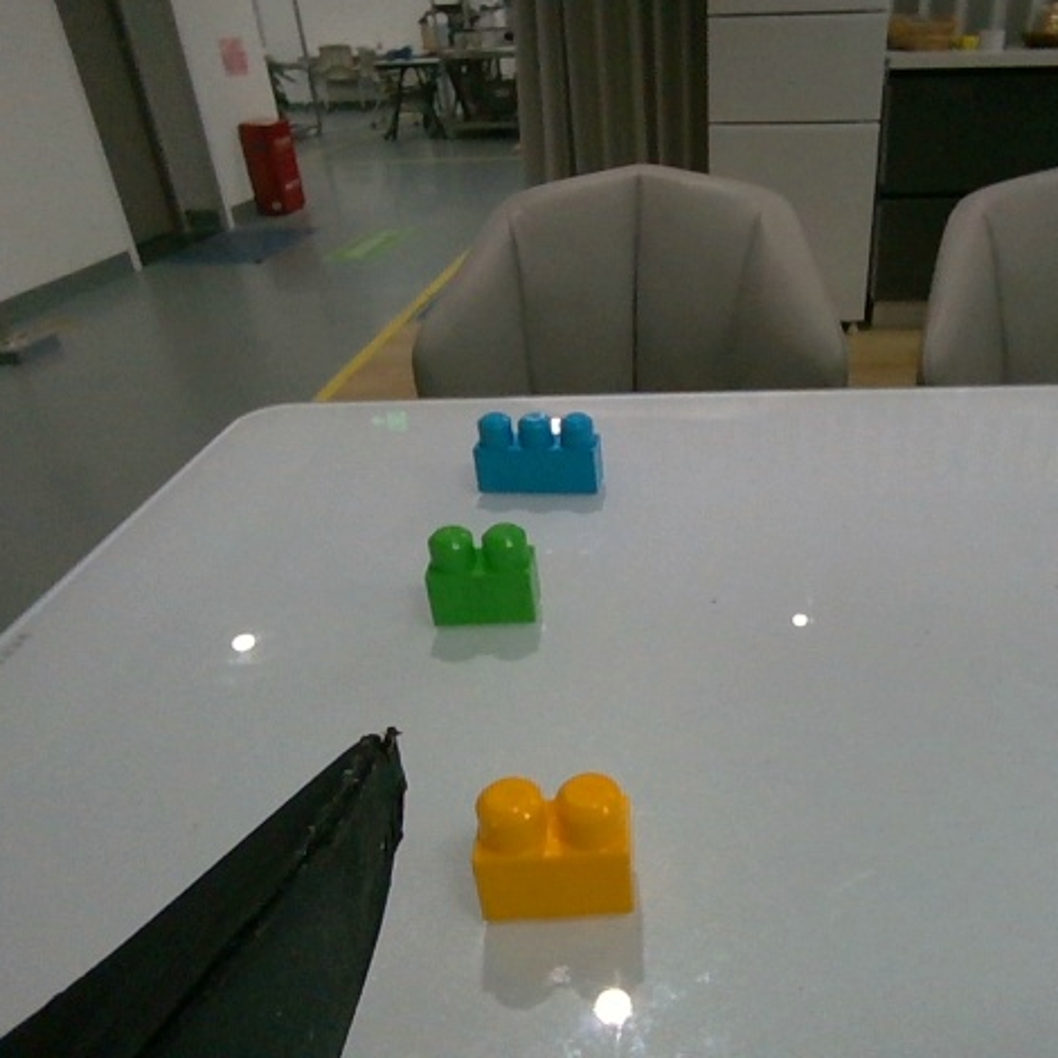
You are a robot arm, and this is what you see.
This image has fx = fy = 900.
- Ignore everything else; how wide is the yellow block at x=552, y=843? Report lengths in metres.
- Probably around 0.063 metres.
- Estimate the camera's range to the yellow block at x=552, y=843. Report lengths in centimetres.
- It's roughly 35.7 centimetres from the lens.
